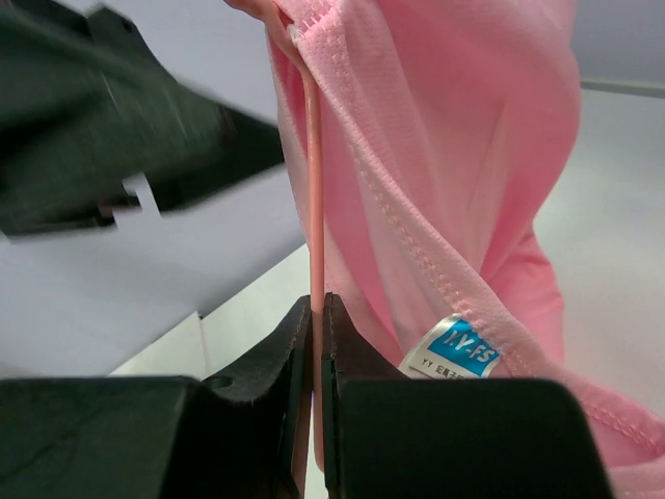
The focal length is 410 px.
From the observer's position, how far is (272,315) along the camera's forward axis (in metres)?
0.590

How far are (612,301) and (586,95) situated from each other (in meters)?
0.365

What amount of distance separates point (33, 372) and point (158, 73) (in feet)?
2.370

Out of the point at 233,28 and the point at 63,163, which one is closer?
the point at 63,163

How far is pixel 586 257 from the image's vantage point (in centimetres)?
39.6

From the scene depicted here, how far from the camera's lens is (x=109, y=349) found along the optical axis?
674mm

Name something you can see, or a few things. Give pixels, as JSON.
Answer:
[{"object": "shirt", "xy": [468, 156]}, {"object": "hanger", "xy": [315, 208]}]

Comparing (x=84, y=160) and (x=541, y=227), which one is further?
(x=541, y=227)

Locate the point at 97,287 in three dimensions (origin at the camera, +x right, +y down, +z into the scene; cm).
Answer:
(-36.2, 5.3, 62.1)

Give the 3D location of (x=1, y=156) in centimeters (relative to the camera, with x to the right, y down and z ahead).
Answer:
(-9.9, -2.8, 12.0)

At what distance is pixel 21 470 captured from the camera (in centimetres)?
3.0

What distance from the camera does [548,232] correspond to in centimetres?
44.3

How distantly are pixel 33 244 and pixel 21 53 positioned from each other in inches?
21.90

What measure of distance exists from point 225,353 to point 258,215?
0.727 ft

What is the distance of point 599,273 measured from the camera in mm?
379

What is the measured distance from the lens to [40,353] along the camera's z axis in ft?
2.081

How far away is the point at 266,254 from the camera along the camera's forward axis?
0.700 meters

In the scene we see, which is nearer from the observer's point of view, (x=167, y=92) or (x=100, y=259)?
(x=167, y=92)
